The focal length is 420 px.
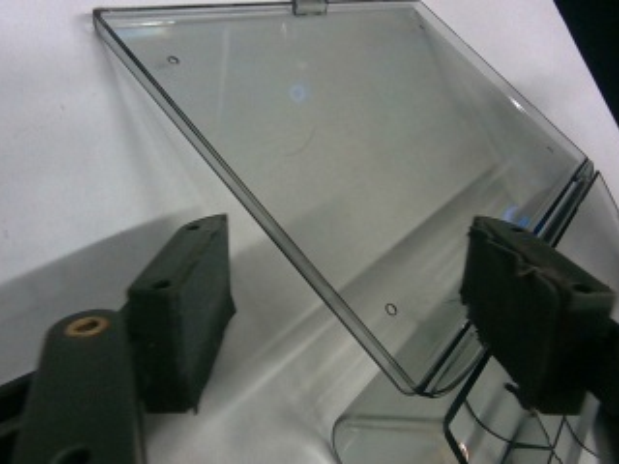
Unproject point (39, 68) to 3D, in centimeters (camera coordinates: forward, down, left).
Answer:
(10.1, -3.9, 6.5)

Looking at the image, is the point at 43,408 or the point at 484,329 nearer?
the point at 43,408

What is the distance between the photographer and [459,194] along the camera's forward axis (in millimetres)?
203

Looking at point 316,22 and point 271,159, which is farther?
point 316,22

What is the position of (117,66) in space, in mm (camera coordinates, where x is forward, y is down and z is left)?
(113, -45, 52)

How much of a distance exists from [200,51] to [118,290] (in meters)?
0.079

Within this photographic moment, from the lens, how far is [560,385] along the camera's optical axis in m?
0.071

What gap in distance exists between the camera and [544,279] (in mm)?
71

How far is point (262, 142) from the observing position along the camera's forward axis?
137mm

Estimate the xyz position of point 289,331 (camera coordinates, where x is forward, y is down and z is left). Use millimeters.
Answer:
(122, 29, 6)

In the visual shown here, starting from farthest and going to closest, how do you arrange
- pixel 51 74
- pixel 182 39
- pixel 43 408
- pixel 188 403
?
pixel 182 39
pixel 51 74
pixel 188 403
pixel 43 408

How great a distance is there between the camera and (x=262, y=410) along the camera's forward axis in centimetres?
11.0

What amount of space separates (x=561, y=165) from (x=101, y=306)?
318 millimetres

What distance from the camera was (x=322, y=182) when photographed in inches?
5.83

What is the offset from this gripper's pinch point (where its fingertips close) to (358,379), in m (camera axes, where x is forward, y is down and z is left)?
(0.019, 0.039, -0.006)

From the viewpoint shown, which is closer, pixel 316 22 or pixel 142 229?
pixel 142 229

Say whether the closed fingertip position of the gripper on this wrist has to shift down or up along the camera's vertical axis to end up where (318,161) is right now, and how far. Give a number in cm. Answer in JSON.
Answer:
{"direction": "up", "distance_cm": 3.3}

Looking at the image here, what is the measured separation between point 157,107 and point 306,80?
63mm

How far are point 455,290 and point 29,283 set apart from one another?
0.152 meters

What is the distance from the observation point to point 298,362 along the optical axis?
4.77 inches

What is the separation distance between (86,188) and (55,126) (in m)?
0.016

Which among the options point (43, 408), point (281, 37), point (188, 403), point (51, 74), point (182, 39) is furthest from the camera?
point (281, 37)

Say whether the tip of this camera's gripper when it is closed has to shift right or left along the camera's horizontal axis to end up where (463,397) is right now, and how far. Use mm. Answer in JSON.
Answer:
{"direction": "right", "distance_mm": 24}

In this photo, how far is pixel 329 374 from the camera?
0.415 feet

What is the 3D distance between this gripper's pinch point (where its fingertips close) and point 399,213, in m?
0.064

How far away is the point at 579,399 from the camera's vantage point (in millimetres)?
72

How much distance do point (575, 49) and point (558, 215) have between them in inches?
14.70
